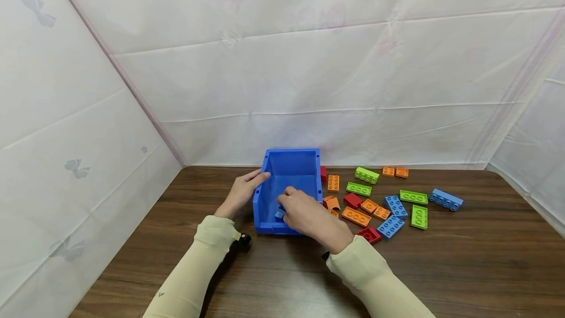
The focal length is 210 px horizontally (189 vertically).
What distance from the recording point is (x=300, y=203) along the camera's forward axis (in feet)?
1.235

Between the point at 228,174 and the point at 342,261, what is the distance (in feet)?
1.614

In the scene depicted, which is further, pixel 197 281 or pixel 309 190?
pixel 309 190

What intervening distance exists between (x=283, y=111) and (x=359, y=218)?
14.30 inches

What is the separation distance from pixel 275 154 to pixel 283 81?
0.709 feet

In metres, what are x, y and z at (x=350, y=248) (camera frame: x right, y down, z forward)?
(0.094, 0.151, 0.314)

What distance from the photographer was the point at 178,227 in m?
0.536

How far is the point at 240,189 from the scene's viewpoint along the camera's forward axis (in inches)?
18.42

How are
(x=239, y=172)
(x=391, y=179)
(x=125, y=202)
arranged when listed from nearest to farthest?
(x=125, y=202) → (x=391, y=179) → (x=239, y=172)

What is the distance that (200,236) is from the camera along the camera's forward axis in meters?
0.398

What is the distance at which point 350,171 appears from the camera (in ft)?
2.172

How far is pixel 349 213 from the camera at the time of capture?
0.525 metres

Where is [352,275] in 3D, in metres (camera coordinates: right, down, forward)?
(0.093, 0.190, 0.304)

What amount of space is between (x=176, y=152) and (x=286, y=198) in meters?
0.482

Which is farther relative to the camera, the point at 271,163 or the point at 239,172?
the point at 239,172

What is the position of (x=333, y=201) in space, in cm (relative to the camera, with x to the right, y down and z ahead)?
(11.6, 12.5, 53.8)

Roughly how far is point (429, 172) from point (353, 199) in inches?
10.95

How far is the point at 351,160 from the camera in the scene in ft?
2.125

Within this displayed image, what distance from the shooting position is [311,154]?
0.587 meters

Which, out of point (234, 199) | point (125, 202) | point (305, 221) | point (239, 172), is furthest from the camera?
point (239, 172)

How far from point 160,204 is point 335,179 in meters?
0.517

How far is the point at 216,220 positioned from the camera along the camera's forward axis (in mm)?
415

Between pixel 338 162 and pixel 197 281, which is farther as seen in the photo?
pixel 338 162
